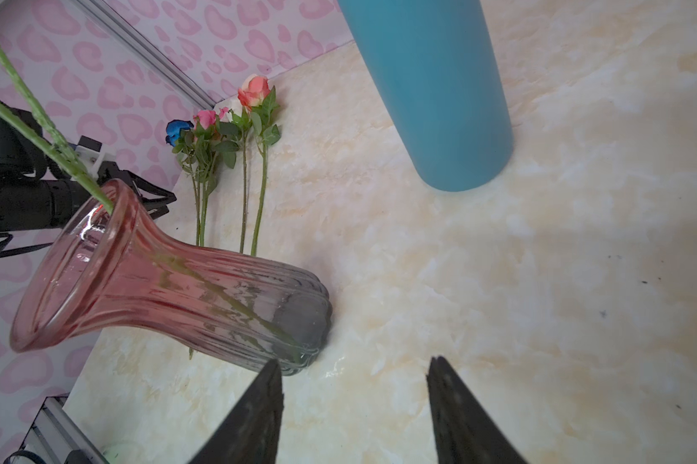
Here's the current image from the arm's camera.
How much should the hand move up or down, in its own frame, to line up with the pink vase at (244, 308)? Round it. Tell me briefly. The gripper should go 0.08m down.
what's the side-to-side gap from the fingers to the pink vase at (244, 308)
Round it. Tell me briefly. About 0.09m left.
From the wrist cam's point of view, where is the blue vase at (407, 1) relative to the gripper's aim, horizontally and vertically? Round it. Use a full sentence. Move 0.03m right and 0.11m up to align with the blue vase at (407, 1).
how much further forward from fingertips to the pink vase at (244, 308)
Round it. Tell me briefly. Around 0.11m forward.
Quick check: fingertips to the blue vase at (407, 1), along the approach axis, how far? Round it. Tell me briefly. The blue vase at (407, 1): 0.13m.
